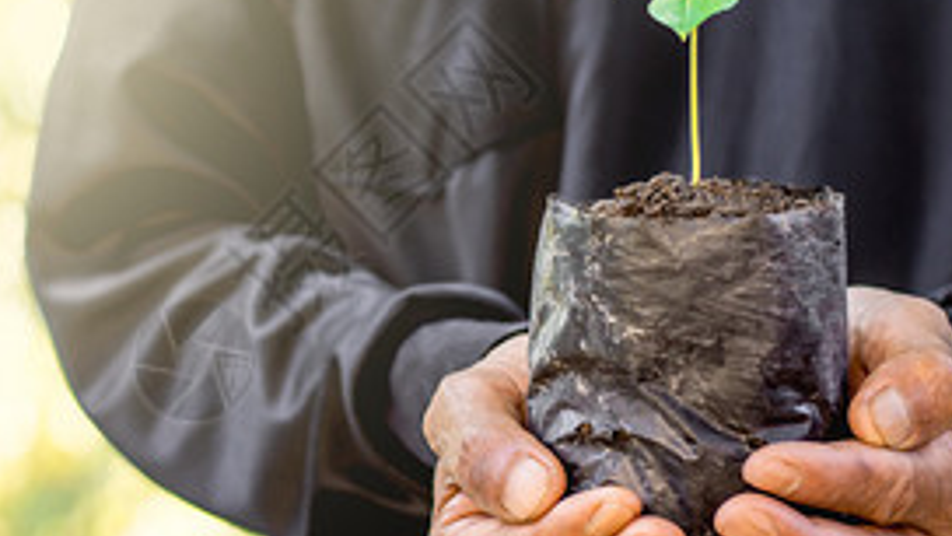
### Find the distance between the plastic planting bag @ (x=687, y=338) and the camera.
76.4cm

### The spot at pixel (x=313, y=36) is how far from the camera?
98.8cm

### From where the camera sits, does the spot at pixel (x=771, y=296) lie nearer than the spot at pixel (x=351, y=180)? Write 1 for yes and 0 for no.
1

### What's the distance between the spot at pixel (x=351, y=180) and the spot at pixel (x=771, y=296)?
27.7cm

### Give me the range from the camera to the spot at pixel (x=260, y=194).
102.5cm

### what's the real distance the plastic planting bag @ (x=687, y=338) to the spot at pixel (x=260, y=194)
30.3cm

